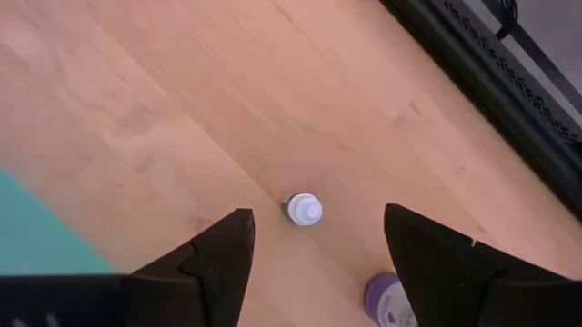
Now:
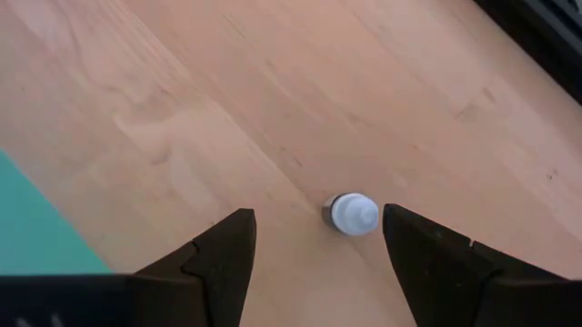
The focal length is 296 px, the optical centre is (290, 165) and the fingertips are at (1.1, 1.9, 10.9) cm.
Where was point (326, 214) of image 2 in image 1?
[284, 209]
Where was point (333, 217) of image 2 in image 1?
[288, 212]
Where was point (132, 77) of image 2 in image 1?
[112, 95]
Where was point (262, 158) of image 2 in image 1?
[231, 164]
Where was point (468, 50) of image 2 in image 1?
[399, 70]
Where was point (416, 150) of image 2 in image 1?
[358, 154]
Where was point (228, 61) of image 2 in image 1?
[199, 79]
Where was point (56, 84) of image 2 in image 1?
[44, 103]
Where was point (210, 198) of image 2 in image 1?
[189, 199]
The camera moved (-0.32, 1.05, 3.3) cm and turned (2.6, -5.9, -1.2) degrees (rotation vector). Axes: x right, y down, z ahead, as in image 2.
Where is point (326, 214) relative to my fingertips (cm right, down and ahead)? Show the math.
In image 1: (284, 209)
Lens distortion: small, but there's too little parallax to triangulate reliably
Estimated depth ≈ 14.6 cm
Right of the camera = (x - centre x) * depth / focal length = (326 - 290) * 14.6 / 296 = 1.8 cm
Down from the camera = (y - centre y) * depth / focal length = (214 - 165) * 14.6 / 296 = 2.4 cm
Offset = (right, down, depth) - fingertips = (1.8, 2.4, 14.6) - (1.1, 1.9, 10.9) = (0.7, 0.5, 3.7) cm
Between the fingers? no
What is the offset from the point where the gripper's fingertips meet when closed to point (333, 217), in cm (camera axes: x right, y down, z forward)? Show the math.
In image 1: (288, 212)
Lens distortion: small
Without the rotation = (288, 212) rotated by (-2.6, 5.9, 1.2) degrees = (318, 226)
Disparity in x = 318 - 333 = -15 px
Pixels from centre = 318 - 290 = 28 px
Depth = (focal length * move right - pixels from centre * move ahead) / disparity = (296 * (-0.32) - 28 * 3.3) / (-15) = (-94.72 - 92.4) / (-15) = -187.12 / (-15) = 12.5 cm
Right of the camera = (x - centre x) * depth / focal length = (333 - 290) * 12.5 / 296 = 1.8 cm
Down from the camera = (y - centre y) * depth / focal length = (217 - 165) * 12.5 / 296 = 2.2 cm
Offset = (right, down, depth) - fingertips = (1.8, 2.2, 12.5) - (1.1, 1.9, 10.9) = (0.7, 0.3, 1.6) cm
Between the fingers? maybe
